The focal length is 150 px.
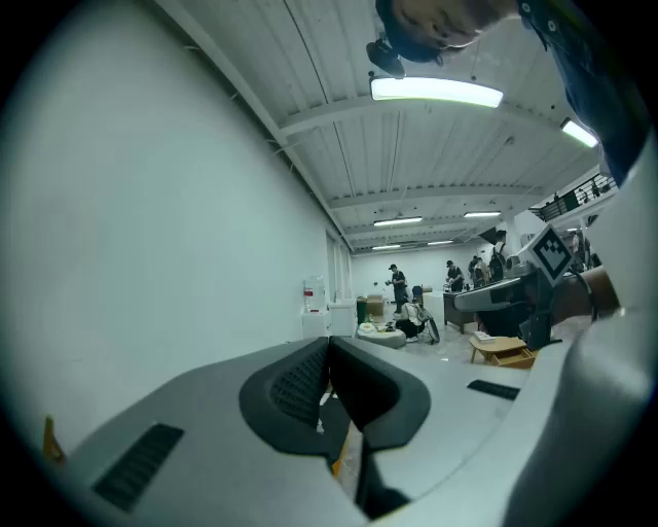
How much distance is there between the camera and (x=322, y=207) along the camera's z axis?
3.659 metres

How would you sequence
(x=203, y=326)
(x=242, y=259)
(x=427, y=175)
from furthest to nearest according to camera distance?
1. (x=427, y=175)
2. (x=242, y=259)
3. (x=203, y=326)

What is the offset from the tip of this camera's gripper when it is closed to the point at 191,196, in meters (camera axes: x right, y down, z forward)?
(-0.834, -0.454, 0.622)

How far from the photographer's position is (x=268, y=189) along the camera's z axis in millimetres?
1572

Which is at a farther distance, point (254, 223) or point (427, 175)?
point (427, 175)

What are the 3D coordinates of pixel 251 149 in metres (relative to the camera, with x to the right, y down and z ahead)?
(-0.758, -1.119, 1.271)

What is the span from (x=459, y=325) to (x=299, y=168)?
434.1 cm

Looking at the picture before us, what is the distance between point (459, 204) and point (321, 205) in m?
3.759

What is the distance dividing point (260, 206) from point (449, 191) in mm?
3804

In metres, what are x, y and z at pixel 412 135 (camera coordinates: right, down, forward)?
(1.216, -1.802, 1.696)

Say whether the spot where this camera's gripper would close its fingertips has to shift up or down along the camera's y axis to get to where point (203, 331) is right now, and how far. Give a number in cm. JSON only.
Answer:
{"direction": "down", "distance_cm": 36.3}

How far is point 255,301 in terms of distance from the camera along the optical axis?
1.235m

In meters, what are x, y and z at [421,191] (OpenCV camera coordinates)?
(2.074, -1.547, 2.987)

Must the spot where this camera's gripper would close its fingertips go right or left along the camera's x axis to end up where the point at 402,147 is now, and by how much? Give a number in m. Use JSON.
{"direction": "right", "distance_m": 1.148}

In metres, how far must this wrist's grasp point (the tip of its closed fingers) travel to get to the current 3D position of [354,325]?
3.377

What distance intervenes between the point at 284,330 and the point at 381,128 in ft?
9.165

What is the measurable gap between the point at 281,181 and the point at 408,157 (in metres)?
2.102

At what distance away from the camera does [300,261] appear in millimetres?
2214

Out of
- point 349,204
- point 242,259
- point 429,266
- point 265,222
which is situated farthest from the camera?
point 429,266

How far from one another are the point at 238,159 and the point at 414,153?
255.2 cm

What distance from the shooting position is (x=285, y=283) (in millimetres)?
1740

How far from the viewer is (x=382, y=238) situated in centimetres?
481.1

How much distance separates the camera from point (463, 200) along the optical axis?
317.4 centimetres

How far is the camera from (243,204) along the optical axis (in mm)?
1189

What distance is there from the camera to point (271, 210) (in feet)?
5.296

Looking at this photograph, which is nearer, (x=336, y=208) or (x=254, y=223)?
(x=254, y=223)

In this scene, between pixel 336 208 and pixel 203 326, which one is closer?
pixel 203 326
